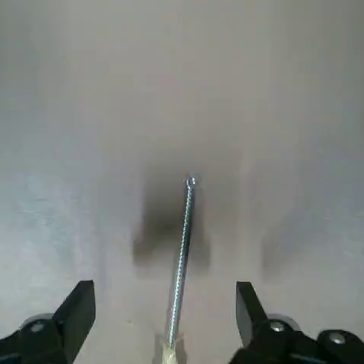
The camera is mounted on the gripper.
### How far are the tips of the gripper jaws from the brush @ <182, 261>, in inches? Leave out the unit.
1.0

